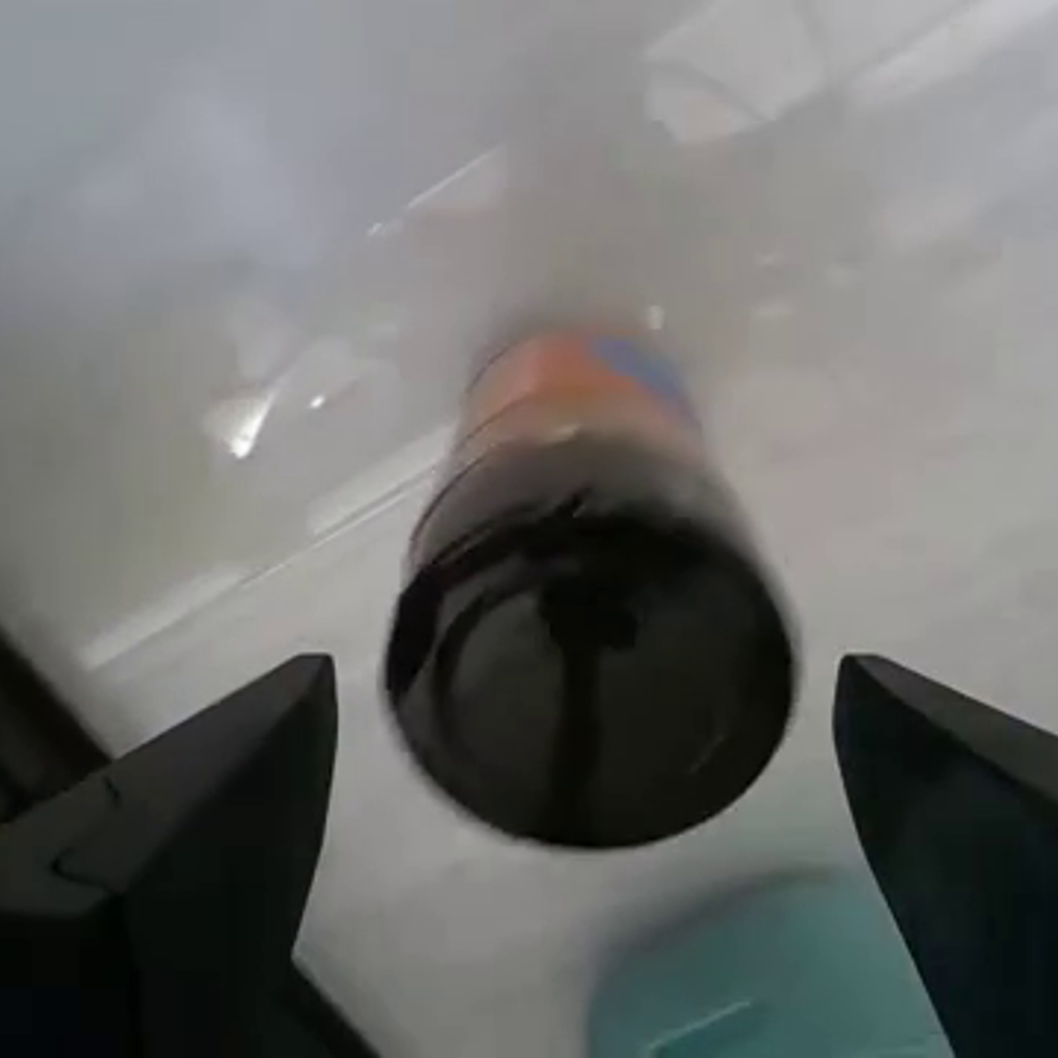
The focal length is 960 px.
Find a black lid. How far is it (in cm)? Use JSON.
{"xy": [589, 662], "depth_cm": 10.0}
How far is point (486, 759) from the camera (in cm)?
10.4
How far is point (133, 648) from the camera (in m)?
0.231
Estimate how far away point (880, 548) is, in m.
0.208
